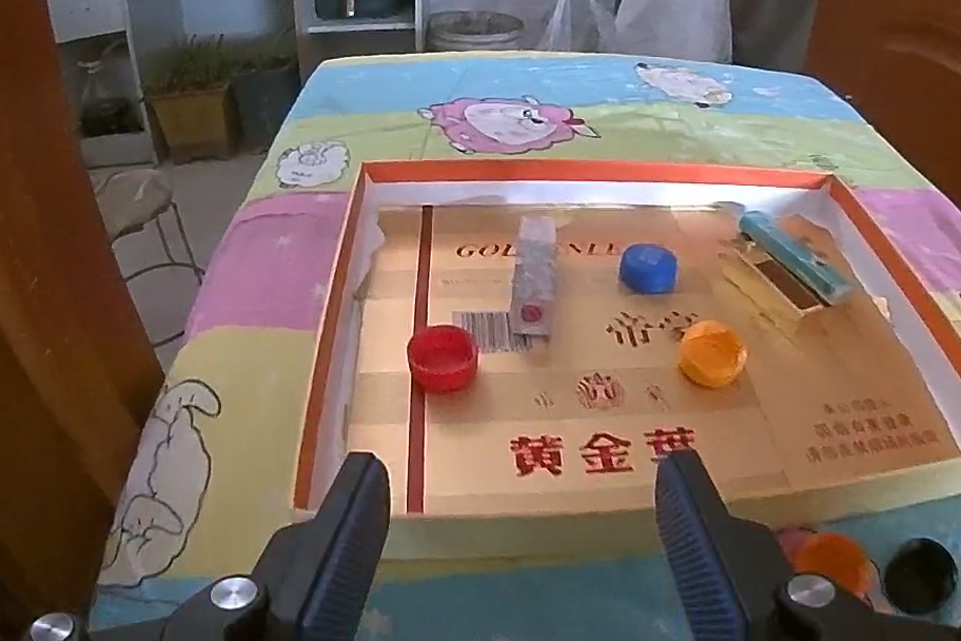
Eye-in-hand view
**Question:** If a vertical line swept across the image from right to left, which would it hit last: the red cap at (442, 353) or the blue cap at (647, 268)?
**Answer:** The red cap

**Question:** Which direction of camera yaw, left or right, would bring the blue cap at (647, 268) closer to the middle of the image?
**Answer:** Right

